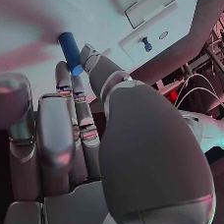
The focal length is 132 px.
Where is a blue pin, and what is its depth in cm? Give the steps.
Location: (70, 53)
Opposite edges: (63, 32), (79, 75)
Apparent span = √((79 - 63)² + (75 - 32)²) = 46 px
Physical span ≈ 4.6 cm
Depth = focal length · physical span / apparent span = 132 · 4.6 / 46 = 13.2 cm
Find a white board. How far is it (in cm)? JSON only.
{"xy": [7, 15], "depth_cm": 8.5}
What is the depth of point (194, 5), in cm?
20.4
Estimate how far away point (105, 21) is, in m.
0.159
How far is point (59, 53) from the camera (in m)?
0.167
